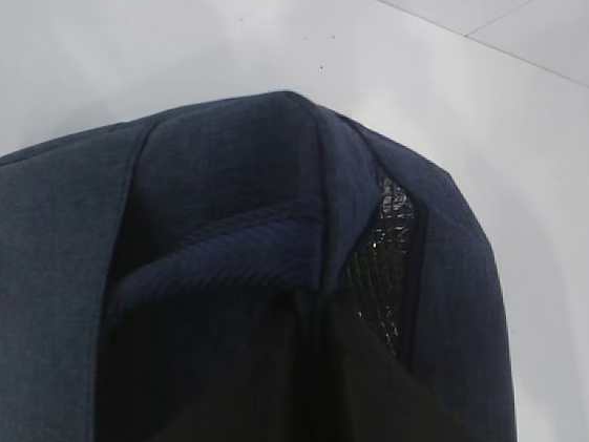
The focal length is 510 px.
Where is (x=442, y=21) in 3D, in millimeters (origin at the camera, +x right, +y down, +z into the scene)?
(152, -205, 523)

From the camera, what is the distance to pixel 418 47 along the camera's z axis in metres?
0.502

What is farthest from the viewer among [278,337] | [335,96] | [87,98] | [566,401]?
[566,401]

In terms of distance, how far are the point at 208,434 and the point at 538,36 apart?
609 millimetres

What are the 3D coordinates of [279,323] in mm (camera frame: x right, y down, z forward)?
(-3, 20, 100)

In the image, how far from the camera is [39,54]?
29.8 cm

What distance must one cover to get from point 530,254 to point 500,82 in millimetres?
194

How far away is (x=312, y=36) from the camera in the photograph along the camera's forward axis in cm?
42.3

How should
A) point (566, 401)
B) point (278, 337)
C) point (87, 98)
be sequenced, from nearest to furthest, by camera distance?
1. point (278, 337)
2. point (87, 98)
3. point (566, 401)

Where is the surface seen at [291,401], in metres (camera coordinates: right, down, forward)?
(0.000, 0.027, 0.079)

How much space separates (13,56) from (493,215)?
435 mm

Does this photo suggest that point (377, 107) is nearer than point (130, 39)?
No

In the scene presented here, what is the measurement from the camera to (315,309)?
0.108 m

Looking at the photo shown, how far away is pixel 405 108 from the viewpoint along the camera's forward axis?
18.69 inches

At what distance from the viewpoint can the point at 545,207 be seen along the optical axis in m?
0.577

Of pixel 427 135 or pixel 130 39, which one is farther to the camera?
pixel 427 135

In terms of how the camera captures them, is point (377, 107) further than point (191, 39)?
Yes

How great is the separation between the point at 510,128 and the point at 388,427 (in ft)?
1.848

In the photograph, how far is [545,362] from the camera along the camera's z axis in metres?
0.520

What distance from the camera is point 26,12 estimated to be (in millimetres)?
298

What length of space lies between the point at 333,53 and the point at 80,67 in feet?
0.688

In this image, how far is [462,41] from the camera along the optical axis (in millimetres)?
549

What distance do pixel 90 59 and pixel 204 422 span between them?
11.62 inches
